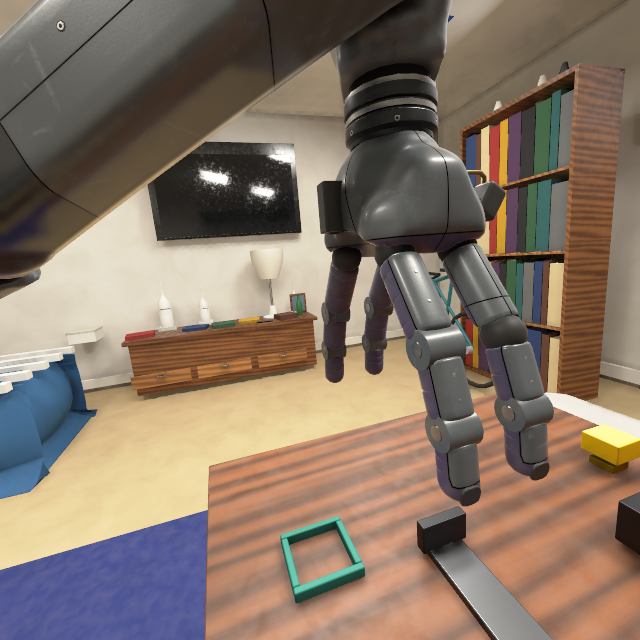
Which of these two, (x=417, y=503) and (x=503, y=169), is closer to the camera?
(x=417, y=503)

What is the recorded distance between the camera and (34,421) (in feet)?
6.356

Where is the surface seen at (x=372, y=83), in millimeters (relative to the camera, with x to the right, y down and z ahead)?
(30, -137, 187)

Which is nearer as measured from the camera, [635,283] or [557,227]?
[557,227]

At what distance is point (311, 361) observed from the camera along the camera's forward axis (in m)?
3.424

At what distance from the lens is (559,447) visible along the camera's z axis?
0.549m

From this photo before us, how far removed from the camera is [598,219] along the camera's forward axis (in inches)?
81.38

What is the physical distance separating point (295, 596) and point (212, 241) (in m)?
3.493

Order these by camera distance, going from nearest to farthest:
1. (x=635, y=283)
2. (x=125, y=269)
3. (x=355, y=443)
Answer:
(x=355, y=443) < (x=635, y=283) < (x=125, y=269)

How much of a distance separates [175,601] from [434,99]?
1562 mm

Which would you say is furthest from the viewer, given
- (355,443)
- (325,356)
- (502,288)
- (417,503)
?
(355,443)

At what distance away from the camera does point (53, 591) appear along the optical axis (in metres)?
1.201

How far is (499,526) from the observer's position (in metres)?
0.405

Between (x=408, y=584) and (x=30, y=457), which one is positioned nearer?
(x=408, y=584)

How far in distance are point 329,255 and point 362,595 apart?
368.8 cm

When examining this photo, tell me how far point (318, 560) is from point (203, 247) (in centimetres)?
345.2

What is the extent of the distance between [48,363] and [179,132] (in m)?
2.794

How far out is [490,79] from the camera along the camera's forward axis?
3110 mm

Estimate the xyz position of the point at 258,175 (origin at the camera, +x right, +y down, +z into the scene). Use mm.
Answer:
(-639, -1502, 3362)

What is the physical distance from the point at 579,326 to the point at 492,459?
7.194 feet

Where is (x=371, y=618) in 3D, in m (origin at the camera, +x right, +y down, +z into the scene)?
(0.050, 0.291, 0.315)

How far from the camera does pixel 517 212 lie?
2360 mm

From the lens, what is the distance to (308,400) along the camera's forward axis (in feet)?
8.820
